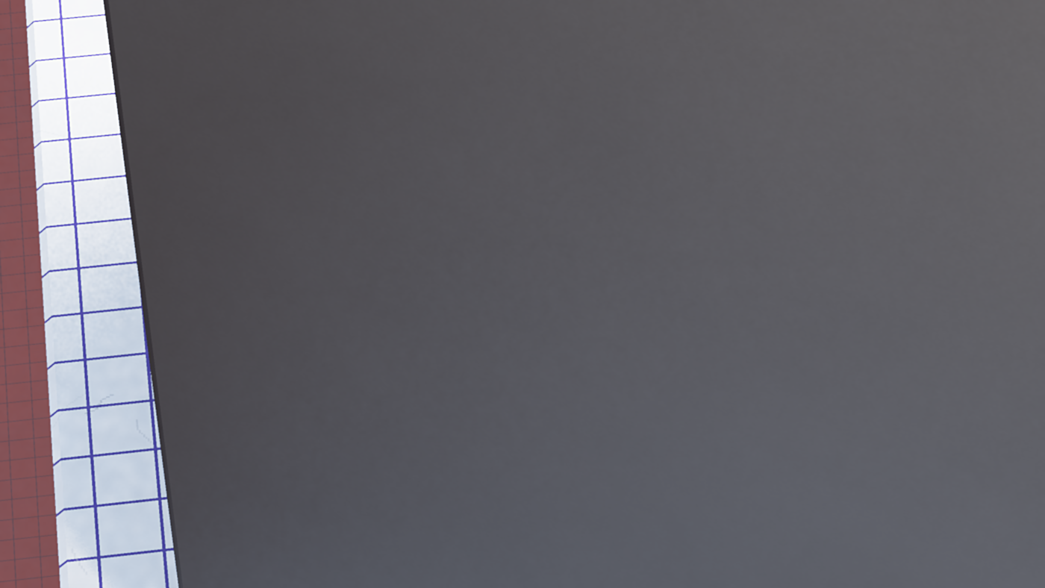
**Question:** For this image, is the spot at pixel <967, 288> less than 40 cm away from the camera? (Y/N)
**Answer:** N

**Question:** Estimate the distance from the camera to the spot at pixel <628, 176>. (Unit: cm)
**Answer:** 55.2 cm

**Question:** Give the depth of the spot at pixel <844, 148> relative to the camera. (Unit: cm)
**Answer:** 53.2 cm

